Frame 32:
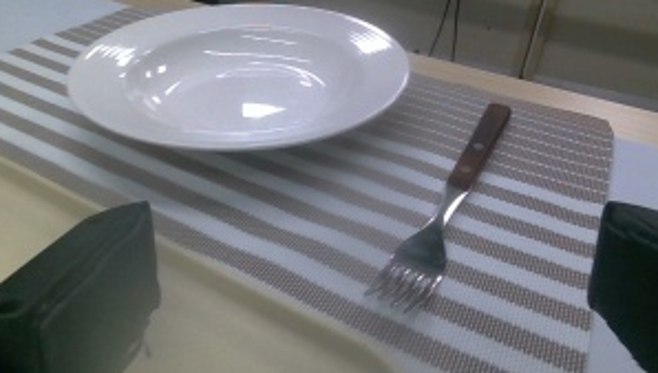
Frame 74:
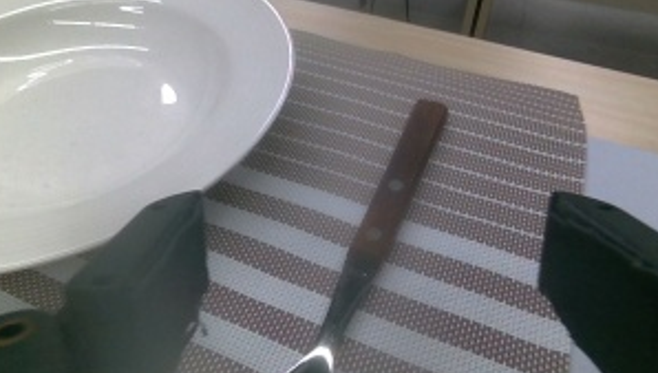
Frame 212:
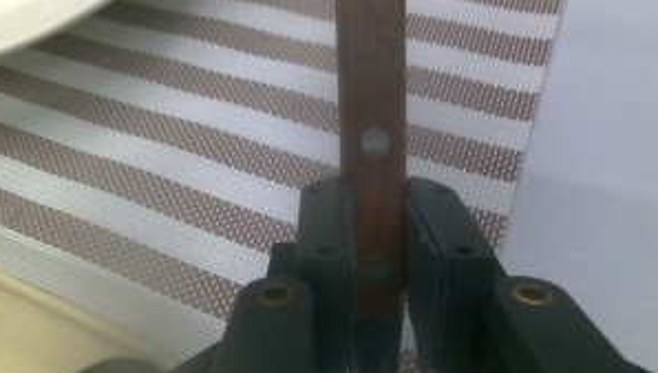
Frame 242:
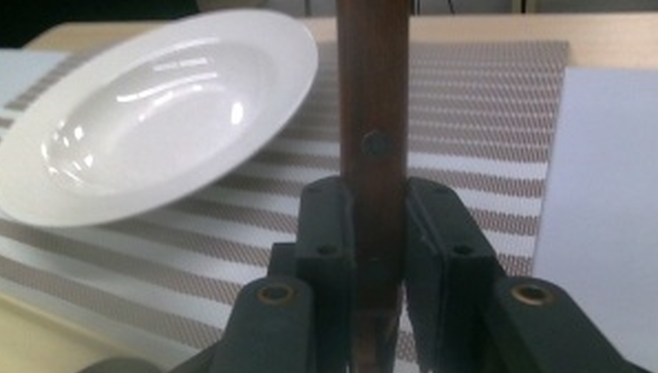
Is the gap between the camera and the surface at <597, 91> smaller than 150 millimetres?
No

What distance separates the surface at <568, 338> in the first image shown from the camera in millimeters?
187

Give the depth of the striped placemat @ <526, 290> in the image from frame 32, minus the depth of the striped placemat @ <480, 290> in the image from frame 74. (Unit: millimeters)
37

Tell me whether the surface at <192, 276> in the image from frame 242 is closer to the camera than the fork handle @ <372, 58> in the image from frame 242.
No

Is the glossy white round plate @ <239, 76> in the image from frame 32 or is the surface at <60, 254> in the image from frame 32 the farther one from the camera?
glossy white round plate @ <239, 76> in the image from frame 32

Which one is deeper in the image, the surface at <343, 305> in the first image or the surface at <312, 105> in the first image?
surface at <312, 105> in the first image

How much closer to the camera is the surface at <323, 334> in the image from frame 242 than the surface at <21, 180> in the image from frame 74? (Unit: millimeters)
123

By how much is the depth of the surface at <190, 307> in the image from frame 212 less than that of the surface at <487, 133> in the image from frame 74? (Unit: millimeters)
89

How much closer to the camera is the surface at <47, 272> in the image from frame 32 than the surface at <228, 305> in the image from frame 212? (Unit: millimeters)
71

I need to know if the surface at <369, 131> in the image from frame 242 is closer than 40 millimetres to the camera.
No

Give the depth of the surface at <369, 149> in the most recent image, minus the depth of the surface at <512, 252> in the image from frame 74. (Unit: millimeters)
-95

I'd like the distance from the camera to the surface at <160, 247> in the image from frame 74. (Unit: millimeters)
76

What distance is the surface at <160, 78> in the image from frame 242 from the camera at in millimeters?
358

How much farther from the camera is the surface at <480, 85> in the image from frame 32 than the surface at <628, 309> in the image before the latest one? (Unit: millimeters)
285

